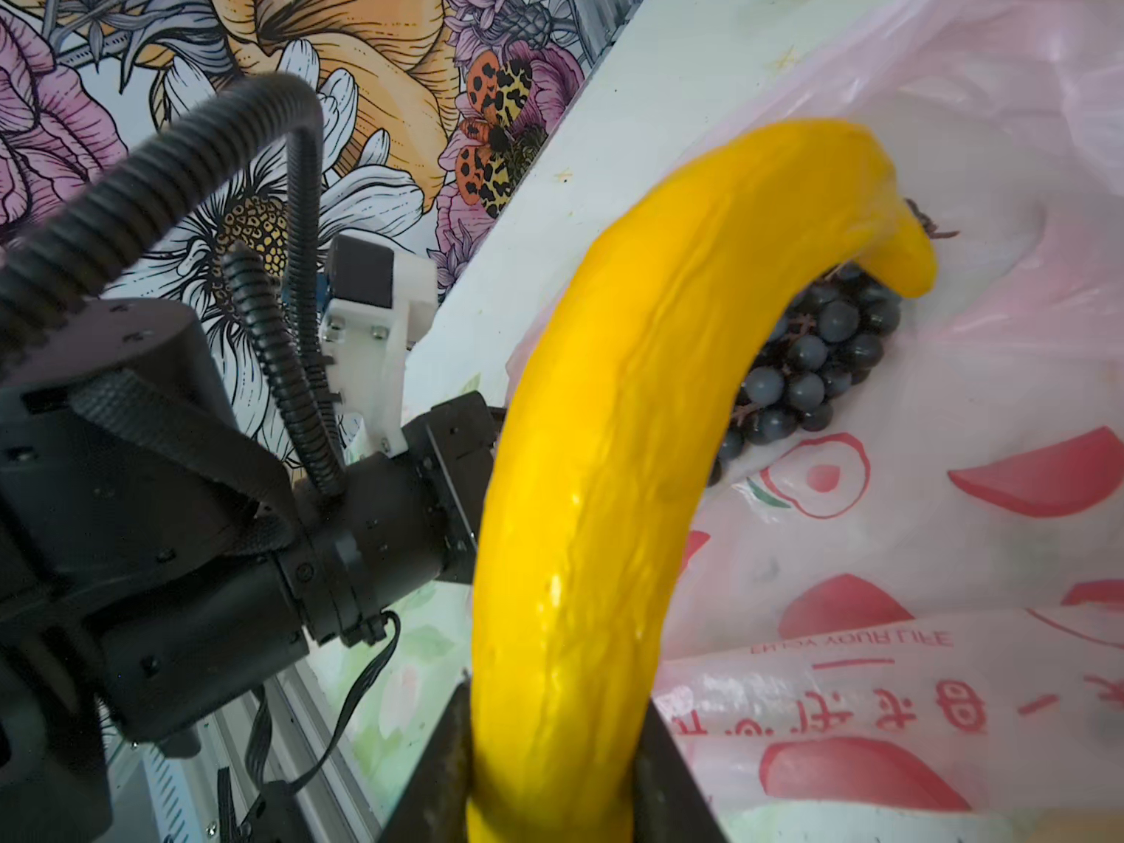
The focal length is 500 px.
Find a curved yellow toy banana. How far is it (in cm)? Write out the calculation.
Pixel: (787, 204)
Opposite edges: (470, 802), (838, 121)
Size in the image = sqrt((838 - 470)^2 + (802 - 121)^2) = 774 px
Actual size ≈ 11.5 cm
Depth = focal length * actual size / size in the image = 500 * 11.5 / 774 = 7.4 cm
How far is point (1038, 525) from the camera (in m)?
0.209
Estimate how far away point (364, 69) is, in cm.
42.8
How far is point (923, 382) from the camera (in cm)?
25.2
